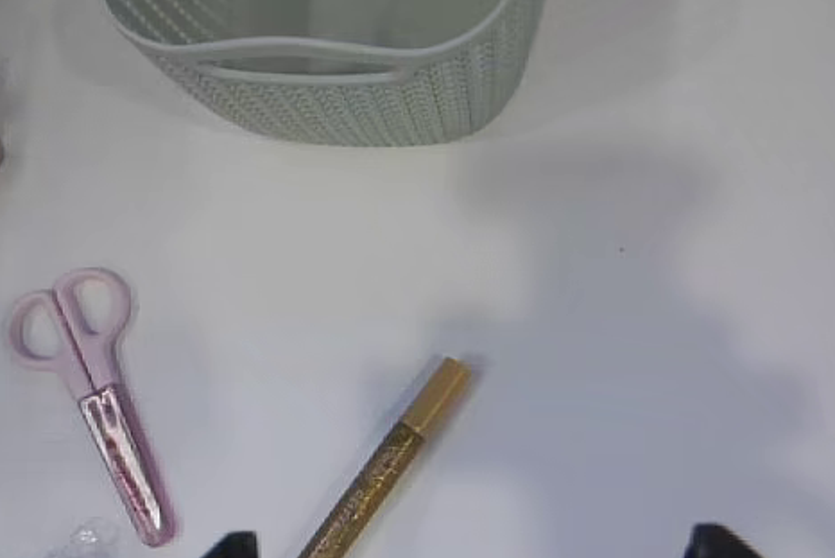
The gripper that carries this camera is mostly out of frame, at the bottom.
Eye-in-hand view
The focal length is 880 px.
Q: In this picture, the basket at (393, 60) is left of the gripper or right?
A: Pretty sure it's left.
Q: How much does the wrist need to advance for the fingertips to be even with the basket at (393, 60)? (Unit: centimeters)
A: 20.2 centimeters.
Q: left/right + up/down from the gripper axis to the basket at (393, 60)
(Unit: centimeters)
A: The in-plane displacement from the gripper axis to the basket at (393, 60) amounts to 2.0 centimeters left and 4.6 centimeters up.
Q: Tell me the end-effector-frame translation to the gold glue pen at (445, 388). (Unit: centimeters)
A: Shift 0.5 centimeters left, 7.6 centimeters down and 20.9 centimeters forward.
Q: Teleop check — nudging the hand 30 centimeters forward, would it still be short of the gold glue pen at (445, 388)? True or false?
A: false
